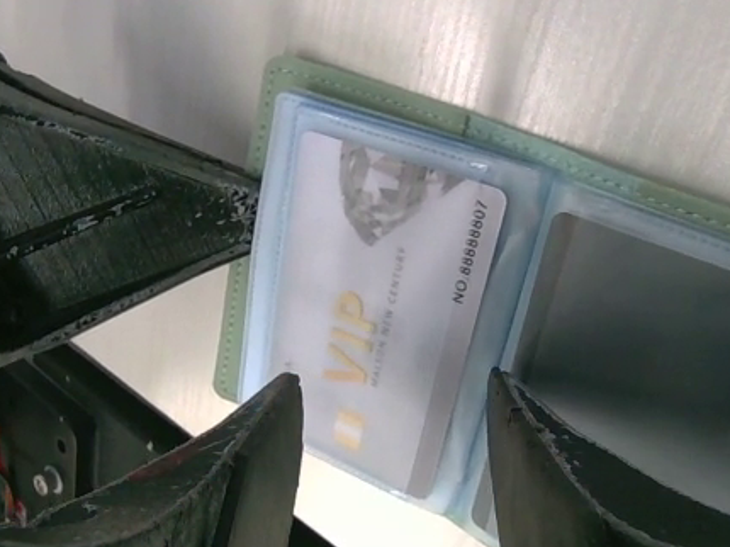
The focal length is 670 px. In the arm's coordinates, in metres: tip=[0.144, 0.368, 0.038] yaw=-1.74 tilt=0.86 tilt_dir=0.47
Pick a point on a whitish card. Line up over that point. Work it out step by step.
Whitish card: pixel (379, 308)
Going straight down, the gripper lands at: (437, 365)
Error right in the picture ~ -0.017 m
Error up in the picture ~ 0.012 m
Picture right, in the arm's axes = (cos(yaw), sin(yaw)) = (cos(-1.74), sin(-1.74)) = (-0.168, -0.986)
Picture up, in the arm's axes = (-sin(yaw), cos(yaw)) = (0.986, -0.168)
Move = error right * picture right + error up * picture up = -0.017 * (-0.168, -0.986) + 0.012 * (0.986, -0.168) = (0.015, 0.015) m
Goal = tip + move = (0.144, 0.368) + (0.015, 0.015) = (0.159, 0.383) m
Length of the move = sqrt(0.015**2 + 0.015**2) = 0.021 m
Lined up before the move (within 0.02 m)? 0.021 >= 0.02, so no
